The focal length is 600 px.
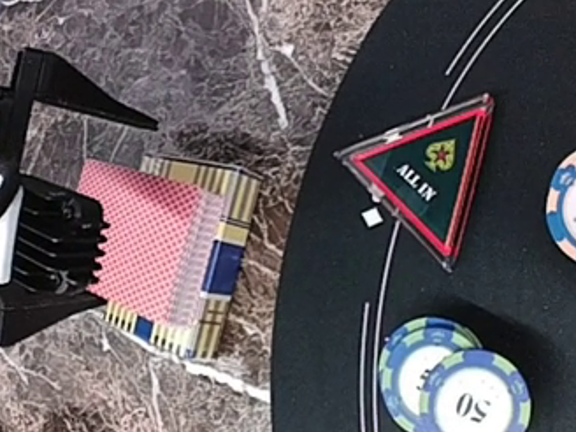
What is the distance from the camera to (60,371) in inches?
13.51

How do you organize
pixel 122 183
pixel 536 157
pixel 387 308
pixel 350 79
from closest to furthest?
pixel 536 157 → pixel 387 308 → pixel 350 79 → pixel 122 183

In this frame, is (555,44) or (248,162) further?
(248,162)

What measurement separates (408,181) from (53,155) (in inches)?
10.09

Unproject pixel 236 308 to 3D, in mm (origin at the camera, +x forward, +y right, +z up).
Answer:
(278, -24, -43)

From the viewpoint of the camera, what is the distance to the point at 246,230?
28.0 cm

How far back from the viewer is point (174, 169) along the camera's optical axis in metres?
0.288

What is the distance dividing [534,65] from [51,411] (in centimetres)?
32.7

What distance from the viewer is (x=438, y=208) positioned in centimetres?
22.7

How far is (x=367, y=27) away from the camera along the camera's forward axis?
26.7cm

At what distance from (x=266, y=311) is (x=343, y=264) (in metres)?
0.044

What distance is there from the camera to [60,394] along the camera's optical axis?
1.114ft

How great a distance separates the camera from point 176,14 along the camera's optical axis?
1.122 feet

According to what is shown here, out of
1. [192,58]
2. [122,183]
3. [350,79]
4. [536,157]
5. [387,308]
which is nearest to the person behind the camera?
[536,157]

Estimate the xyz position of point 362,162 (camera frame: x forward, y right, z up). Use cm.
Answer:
(24.8, 3.1, 2.2)

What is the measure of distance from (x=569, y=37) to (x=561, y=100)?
0.027 m

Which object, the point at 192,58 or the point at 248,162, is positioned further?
the point at 192,58

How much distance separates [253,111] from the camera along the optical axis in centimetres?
29.5

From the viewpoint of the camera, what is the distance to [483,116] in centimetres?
22.3

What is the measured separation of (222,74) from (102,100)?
7.5 centimetres

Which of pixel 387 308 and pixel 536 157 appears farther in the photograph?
pixel 387 308

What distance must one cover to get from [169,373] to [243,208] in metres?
0.094

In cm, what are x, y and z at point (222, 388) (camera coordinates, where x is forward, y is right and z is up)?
(27.4, -3.1, -8.1)
